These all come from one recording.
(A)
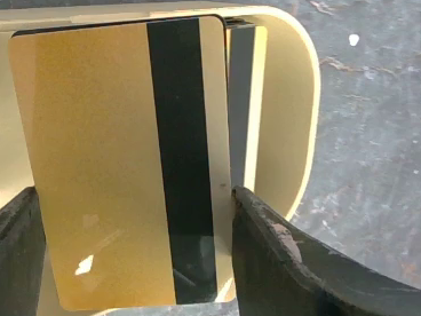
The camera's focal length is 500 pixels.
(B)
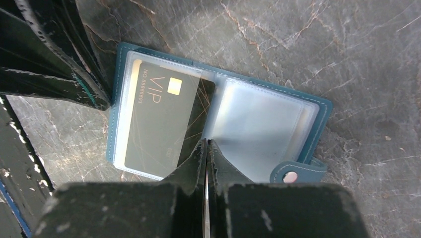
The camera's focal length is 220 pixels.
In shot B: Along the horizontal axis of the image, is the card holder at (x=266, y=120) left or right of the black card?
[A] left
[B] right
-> B
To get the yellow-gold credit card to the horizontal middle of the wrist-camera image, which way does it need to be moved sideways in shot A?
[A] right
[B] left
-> A
